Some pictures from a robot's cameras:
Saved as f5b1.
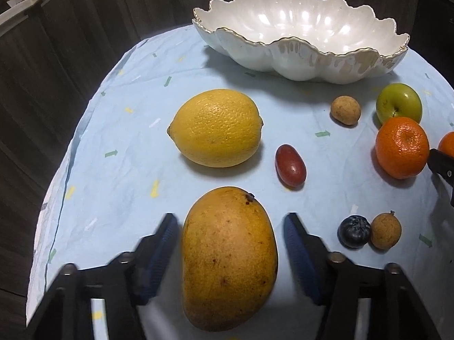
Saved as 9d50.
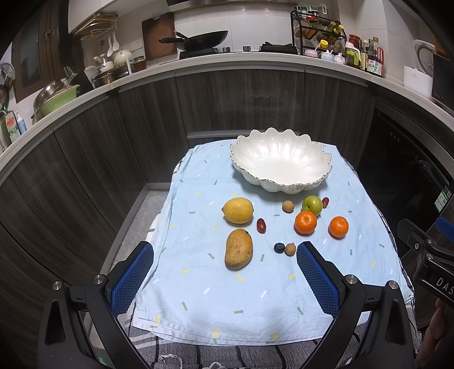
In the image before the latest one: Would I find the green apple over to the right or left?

Right.

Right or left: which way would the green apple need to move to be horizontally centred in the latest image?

Left.

